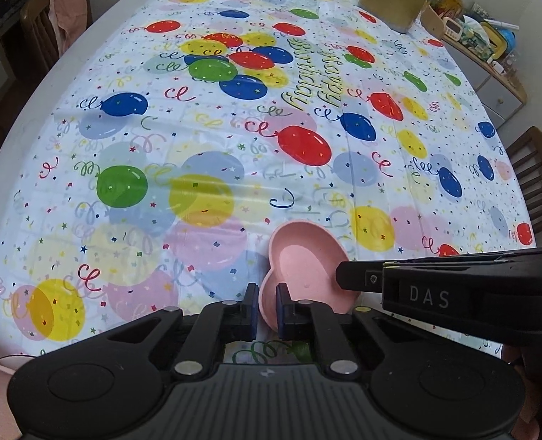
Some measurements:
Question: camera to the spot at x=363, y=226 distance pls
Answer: 213 millimetres

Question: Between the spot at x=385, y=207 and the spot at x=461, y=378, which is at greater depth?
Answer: the spot at x=385, y=207

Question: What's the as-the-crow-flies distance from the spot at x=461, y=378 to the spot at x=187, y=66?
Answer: 324 millimetres

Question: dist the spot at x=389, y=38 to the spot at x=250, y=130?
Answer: 429 millimetres

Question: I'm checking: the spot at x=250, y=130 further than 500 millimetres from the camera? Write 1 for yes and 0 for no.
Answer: 0

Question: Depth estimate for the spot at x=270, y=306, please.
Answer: 159 millimetres

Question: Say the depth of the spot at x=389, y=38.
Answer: 405 millimetres

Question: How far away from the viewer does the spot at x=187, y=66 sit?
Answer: 248 millimetres

